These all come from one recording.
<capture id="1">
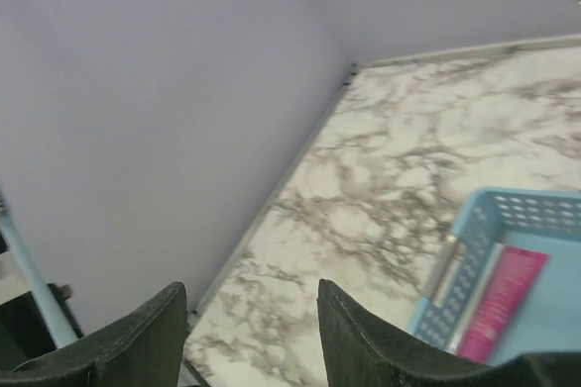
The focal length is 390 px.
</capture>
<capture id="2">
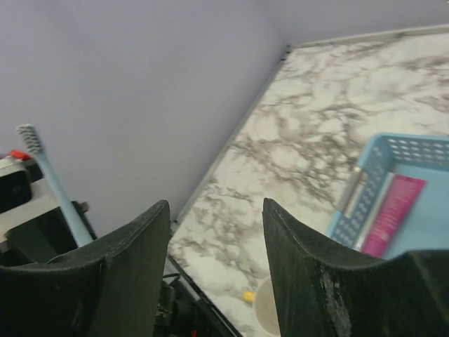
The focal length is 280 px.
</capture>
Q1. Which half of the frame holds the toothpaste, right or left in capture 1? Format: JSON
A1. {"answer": "right"}

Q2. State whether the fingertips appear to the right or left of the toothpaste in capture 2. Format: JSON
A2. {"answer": "left"}

